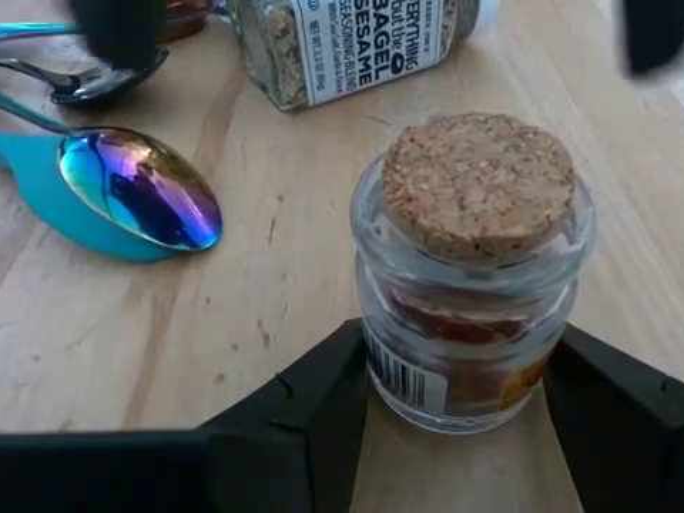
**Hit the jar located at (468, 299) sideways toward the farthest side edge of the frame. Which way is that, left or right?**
left

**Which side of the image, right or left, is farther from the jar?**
left

